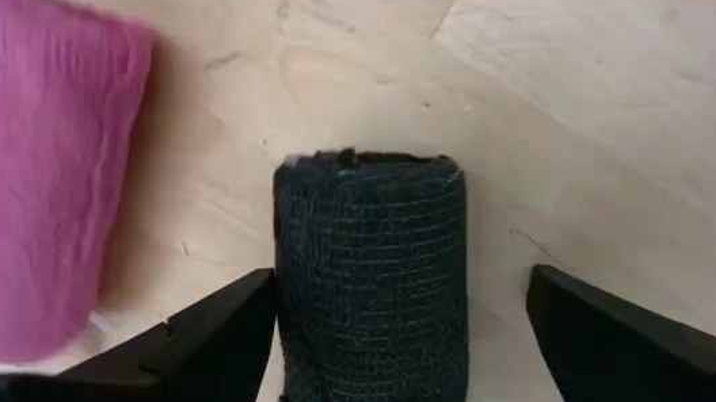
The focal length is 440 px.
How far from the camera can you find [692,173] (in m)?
0.090

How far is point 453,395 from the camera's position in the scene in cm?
9.9

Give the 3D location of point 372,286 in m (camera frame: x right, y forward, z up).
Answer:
(0.003, 0.088, -0.017)

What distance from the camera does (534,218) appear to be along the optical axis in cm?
10.0

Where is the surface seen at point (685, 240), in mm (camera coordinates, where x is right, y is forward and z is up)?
(70, 93, -8)

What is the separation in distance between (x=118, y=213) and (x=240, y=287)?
0.198ft

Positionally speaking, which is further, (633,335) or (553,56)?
(553,56)

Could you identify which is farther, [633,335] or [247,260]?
[247,260]

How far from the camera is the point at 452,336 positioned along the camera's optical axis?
9.6 centimetres

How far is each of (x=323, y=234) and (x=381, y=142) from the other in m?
0.029

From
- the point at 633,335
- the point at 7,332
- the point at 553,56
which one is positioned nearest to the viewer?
the point at 633,335

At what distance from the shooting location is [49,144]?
0.101 metres

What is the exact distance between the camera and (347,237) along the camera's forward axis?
86 millimetres

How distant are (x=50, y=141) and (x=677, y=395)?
0.129m

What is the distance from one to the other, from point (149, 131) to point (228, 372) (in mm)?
73

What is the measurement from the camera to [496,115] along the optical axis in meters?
0.096

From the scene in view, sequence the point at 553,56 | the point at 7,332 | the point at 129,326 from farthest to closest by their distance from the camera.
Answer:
the point at 129,326 > the point at 7,332 > the point at 553,56

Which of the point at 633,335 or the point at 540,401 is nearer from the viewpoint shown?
the point at 633,335

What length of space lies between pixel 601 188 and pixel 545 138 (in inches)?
0.64

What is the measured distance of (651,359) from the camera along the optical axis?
0.065 meters

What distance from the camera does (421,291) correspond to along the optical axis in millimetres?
90

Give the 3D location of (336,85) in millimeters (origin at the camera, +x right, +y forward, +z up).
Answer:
(-5, 103, 27)
